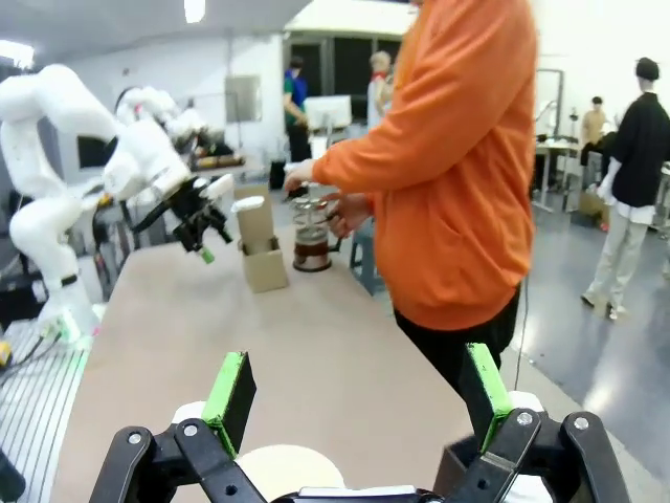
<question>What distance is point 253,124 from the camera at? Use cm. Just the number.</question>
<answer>619.4</answer>
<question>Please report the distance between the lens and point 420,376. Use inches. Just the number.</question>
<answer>22.2</answer>
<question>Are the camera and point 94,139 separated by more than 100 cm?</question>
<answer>yes</answer>
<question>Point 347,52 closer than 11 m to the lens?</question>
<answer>yes</answer>
